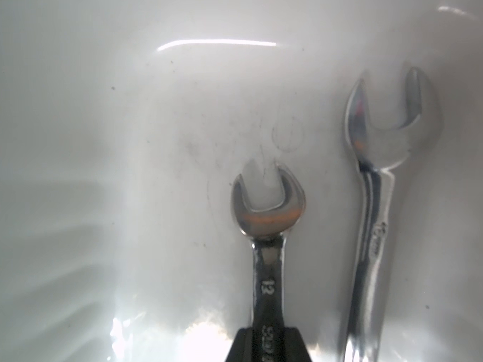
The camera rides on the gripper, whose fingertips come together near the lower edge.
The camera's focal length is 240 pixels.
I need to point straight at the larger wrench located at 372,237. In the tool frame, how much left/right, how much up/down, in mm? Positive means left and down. -43, -39
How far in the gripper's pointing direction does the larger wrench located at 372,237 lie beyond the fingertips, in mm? 14
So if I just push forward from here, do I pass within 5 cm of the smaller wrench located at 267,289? Yep.
